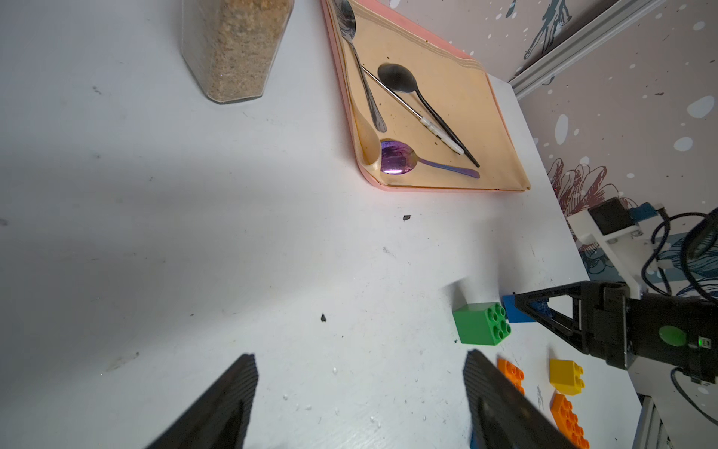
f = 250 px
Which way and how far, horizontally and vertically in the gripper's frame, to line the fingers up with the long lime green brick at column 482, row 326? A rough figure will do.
125 millimetres right / 115 millimetres down

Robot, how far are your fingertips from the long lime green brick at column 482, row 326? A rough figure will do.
207 millimetres

